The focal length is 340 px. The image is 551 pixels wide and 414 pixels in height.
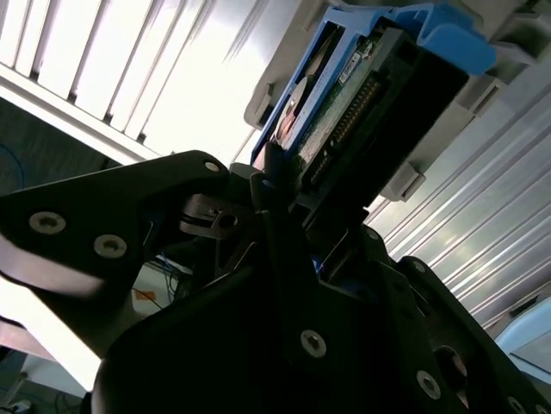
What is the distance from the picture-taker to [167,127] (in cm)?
37.2

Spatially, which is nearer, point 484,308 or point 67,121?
point 67,121

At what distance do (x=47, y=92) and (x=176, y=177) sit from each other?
1.140 feet

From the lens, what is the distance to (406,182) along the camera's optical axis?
36.7 centimetres

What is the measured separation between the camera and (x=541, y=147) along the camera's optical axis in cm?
37.0

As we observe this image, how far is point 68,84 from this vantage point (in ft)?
1.146

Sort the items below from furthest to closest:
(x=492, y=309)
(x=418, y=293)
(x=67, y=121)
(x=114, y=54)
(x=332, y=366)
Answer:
1. (x=492, y=309)
2. (x=67, y=121)
3. (x=114, y=54)
4. (x=418, y=293)
5. (x=332, y=366)

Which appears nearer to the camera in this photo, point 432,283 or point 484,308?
point 432,283

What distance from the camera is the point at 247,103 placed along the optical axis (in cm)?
35.5

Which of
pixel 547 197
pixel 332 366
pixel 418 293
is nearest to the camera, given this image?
pixel 332 366

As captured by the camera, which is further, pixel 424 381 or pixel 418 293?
pixel 418 293

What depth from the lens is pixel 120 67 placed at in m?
0.341

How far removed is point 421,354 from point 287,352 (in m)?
0.034

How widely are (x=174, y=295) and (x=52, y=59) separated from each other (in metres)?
1.185

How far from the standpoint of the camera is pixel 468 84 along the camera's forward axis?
0.329 m

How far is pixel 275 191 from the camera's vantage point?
0.118 metres

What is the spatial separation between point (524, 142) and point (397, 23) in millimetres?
346

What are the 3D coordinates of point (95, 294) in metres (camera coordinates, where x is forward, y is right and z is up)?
(0.067, -0.036, -0.018)

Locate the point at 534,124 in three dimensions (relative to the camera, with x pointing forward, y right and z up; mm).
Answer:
(357, 275, 85)

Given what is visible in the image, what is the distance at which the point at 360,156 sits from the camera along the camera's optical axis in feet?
0.375

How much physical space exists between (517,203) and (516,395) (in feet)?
1.312

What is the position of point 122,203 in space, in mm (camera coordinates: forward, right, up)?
(83, -37, 0)

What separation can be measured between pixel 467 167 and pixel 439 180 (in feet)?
0.108
